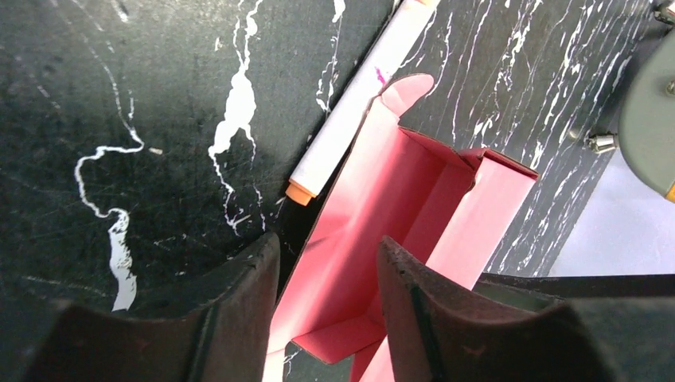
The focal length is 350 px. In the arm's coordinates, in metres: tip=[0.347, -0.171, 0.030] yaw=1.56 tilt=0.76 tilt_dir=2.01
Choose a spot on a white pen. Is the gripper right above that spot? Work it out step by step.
White pen: pixel (317, 165)
Where the gripper would land: (317, 228)
Offset right in the picture ~ 0.002 m
Offset up in the picture ~ 0.030 m
Picture right, in the arm's axes = (cos(yaw), sin(yaw)) = (cos(1.56), sin(1.56)) = (0.011, 1.000)
Picture up, in the arm's axes = (-sin(yaw), cos(yaw)) = (-1.000, 0.011)
Move = offset right * picture right + offset up * picture up = 0.002 * (0.011, 1.000) + 0.030 * (-1.000, 0.011) = (-0.030, 0.002) m
Goal = tip + move = (0.347, -0.171) + (-0.030, 0.002) = (0.317, -0.169) m
Distance to move = sqrt((-0.030)**2 + 0.002**2) = 0.030 m
Lined up (within 0.02 m)? 0.030 >= 0.02, so no
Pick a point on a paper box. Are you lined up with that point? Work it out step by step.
Paper box: pixel (423, 194)
Where the gripper would land: (317, 228)
Offset right in the picture ~ 0.053 m
Offset up in the picture ~ 0.004 m
Picture right, in the arm's axes = (cos(yaw), sin(yaw)) = (cos(1.56), sin(1.56)) = (0.011, 1.000)
Picture up, in the arm's axes = (-sin(yaw), cos(yaw)) = (-1.000, 0.011)
Move = offset right * picture right + offset up * picture up = 0.053 * (0.011, 1.000) + 0.004 * (-1.000, 0.011) = (-0.003, 0.053) m
Goal = tip + move = (0.347, -0.171) + (-0.003, 0.053) = (0.344, -0.118) m
Distance to move = sqrt((-0.003)**2 + 0.053**2) = 0.053 m
Lined up (within 0.02 m)? 0.053 >= 0.02, so no
